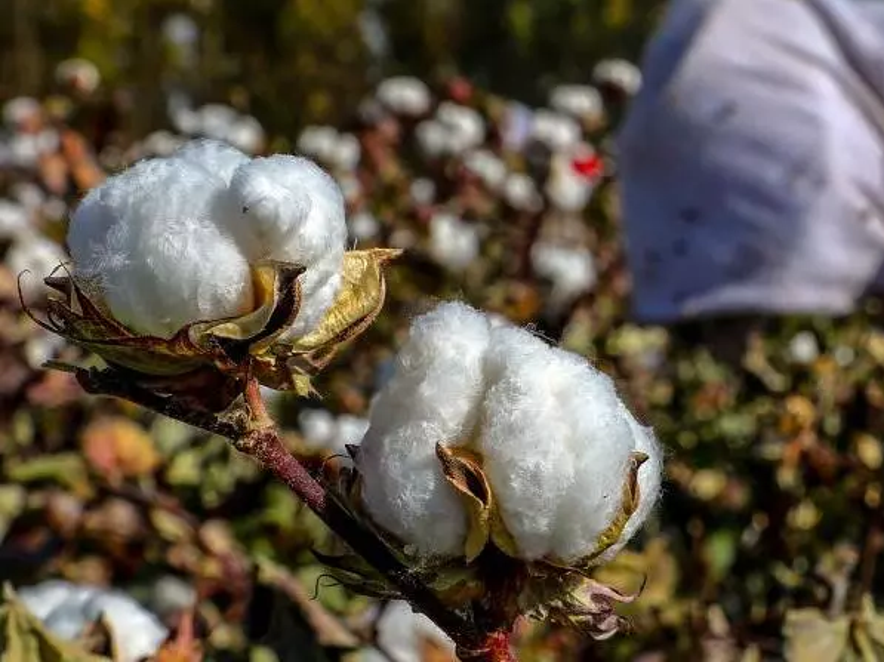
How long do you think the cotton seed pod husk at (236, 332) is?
6.9 cm
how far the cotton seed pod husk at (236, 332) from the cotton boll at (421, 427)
4.4 cm
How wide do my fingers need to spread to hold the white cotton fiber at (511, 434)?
6.2 cm
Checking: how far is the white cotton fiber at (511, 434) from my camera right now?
46.9 cm
